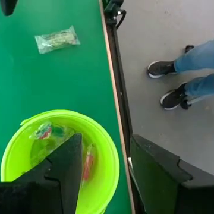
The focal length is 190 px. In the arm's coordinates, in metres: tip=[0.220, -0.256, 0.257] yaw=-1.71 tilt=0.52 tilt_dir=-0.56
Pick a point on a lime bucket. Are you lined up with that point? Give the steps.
Lime bucket: at (14, 157)
Going straight down, the gripper lands at: (64, 135)
Offset right in the image ≈ -0.074 m
Offset up in the image ≈ -0.027 m
Image right, in the arm's axes = (cos(yaw), sin(yaw)) = (cos(-1.71), sin(-1.71)) = (-0.139, -0.990)
Image up, in the arm's axes = (-sin(yaw), cos(yaw)) = (0.990, -0.139)
Move = offset right × image right + offset up × image up = -0.074 × (-0.139, -0.990) + (-0.027) × (0.990, -0.139) = (-0.016, 0.077) m
Target = tip + move = (0.220, -0.256) + (-0.016, 0.077) = (0.204, -0.179) m
Distance to move = √((-0.016)² + 0.077²) = 0.079 m
Lined up (within 0.02 m)? 0.079 ≥ 0.02, so no
